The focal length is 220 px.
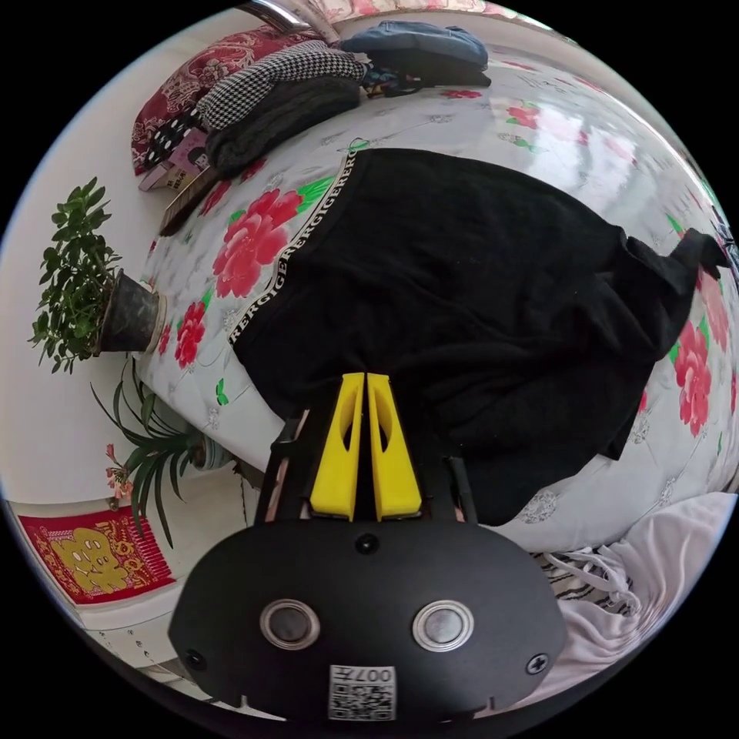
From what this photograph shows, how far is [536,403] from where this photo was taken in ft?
0.478

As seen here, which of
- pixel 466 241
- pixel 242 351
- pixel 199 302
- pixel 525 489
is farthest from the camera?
pixel 199 302

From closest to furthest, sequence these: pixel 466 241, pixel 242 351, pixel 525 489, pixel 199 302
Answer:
pixel 525 489 → pixel 466 241 → pixel 242 351 → pixel 199 302

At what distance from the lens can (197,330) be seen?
13.30 inches

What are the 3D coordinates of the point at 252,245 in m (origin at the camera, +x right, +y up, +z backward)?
(-0.203, 0.218, -0.295)

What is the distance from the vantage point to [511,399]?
6.06 inches

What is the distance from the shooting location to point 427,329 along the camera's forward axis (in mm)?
183

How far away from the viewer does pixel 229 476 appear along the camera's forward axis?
148.7cm

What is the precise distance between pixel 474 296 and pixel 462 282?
0.056ft

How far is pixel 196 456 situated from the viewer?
31.26 inches

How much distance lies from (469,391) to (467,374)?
0.55 inches

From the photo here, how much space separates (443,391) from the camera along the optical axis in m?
0.173

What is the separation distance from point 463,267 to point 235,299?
1.072ft

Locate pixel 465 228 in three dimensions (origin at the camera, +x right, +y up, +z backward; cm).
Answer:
(9.6, 15.1, -18.1)

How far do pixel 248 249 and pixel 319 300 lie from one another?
21.7 cm

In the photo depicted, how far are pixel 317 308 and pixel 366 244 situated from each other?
9.0cm

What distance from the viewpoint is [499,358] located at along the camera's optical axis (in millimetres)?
157

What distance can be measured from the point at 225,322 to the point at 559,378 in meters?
0.438

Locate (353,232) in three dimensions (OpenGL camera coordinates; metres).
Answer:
(-0.021, 0.166, -0.222)

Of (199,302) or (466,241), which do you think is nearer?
(466,241)

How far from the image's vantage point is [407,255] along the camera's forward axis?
0.645ft

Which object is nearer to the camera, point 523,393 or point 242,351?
point 523,393

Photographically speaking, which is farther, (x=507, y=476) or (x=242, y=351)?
(x=242, y=351)
